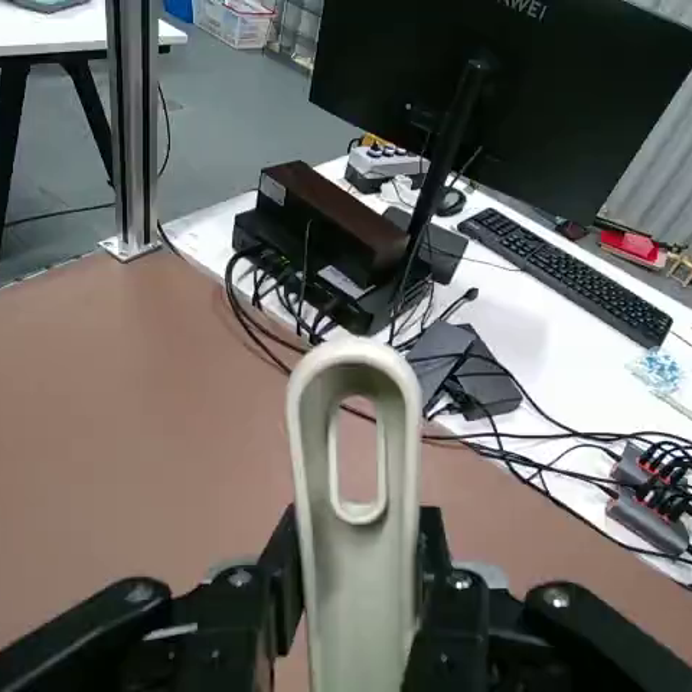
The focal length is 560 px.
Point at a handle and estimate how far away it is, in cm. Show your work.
Position in the image: (356, 544)
Edge pixels: (297, 515), (417, 515)
Size in pixels = 417 - 297 = 120 px
True size ≈ 2.8 cm
Distance = focal length × true size / size in pixels = 560 × 2.8 / 120 = 13.1 cm
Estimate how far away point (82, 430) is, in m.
0.559
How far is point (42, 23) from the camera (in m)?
1.253
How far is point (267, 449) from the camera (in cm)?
60.9
